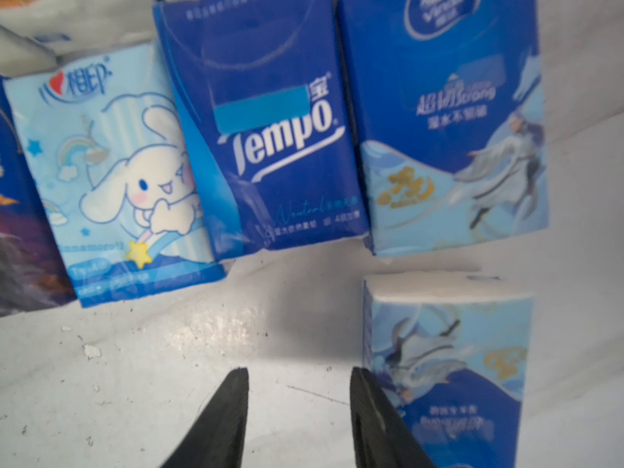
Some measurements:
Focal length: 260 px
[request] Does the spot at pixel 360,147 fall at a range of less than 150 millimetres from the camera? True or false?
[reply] True.
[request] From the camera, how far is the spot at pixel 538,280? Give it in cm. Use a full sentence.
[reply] In this image, the depth of the spot at pixel 538,280 is roughly 11.3 centimetres.
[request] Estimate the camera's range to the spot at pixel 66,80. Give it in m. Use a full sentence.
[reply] The range from the camera to the spot at pixel 66,80 is 0.074 metres.
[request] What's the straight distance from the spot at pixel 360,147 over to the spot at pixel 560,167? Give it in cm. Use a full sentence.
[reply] Between the spot at pixel 360,147 and the spot at pixel 560,167, the distance is 8.5 centimetres.
